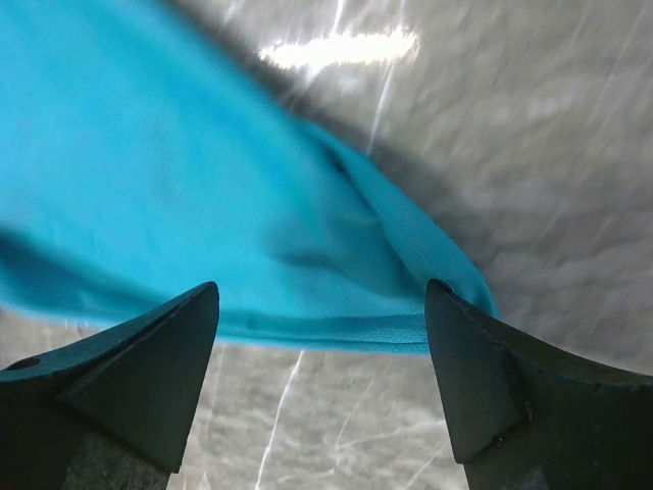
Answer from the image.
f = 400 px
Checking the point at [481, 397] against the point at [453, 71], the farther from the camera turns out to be the point at [453, 71].
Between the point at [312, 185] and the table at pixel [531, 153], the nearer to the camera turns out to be the table at pixel [531, 153].
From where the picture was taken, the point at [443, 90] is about 12.1 cm away.
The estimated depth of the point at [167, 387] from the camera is 10.5 cm.
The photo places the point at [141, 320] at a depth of 10.5 cm.
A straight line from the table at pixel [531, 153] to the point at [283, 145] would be 8.0 cm long.
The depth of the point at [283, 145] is 14.1 cm.
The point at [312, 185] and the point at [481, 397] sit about 8.7 cm from each other.
